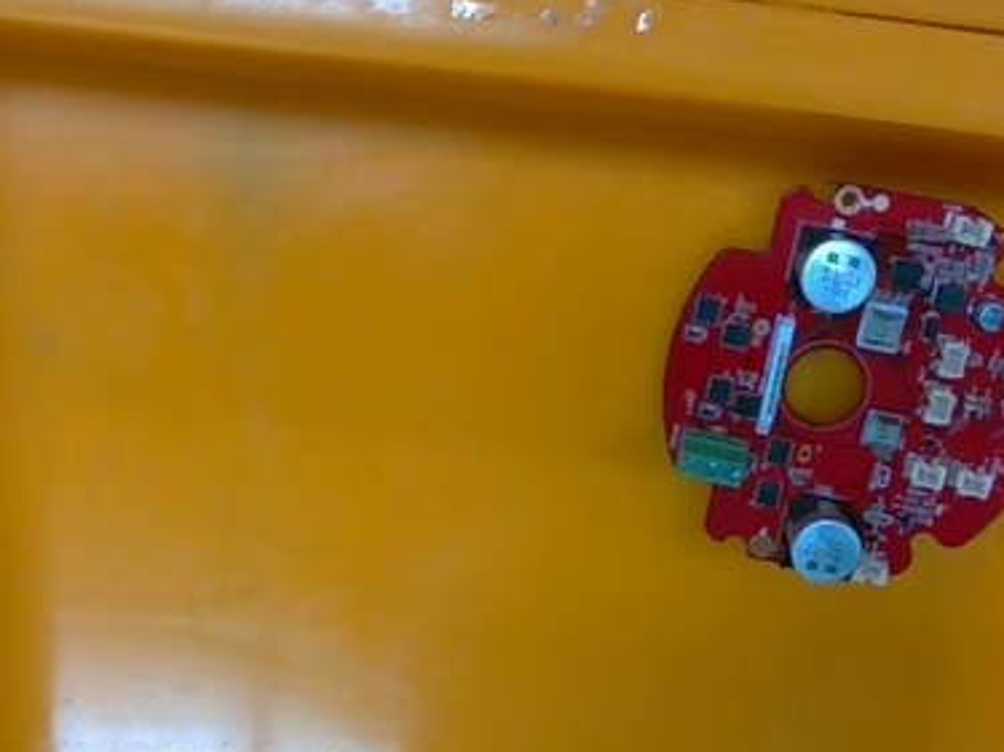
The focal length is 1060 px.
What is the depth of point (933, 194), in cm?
23.7
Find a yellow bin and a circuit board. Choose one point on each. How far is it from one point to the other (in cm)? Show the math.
Yellow bin: pixel (338, 180), depth ≈ 23.3 cm
Circuit board: pixel (959, 394), depth ≈ 24.3 cm
Offset across the image ≈ 14.9 cm
Depth offset = 24.3 - 23.3 = 1.0 cm
Straight-line distance = √(offset across the image² + depth offset²) = √(14.9² + 1.0²) = 14.9 cm
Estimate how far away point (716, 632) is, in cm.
27.8
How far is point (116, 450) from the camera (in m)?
0.252
